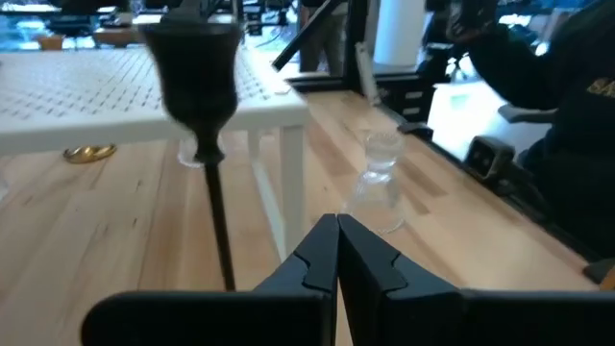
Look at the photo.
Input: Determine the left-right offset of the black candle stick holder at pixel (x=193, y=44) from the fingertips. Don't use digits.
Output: Four centimetres to the left
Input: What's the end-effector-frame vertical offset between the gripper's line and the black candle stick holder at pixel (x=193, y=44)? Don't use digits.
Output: Six centimetres up
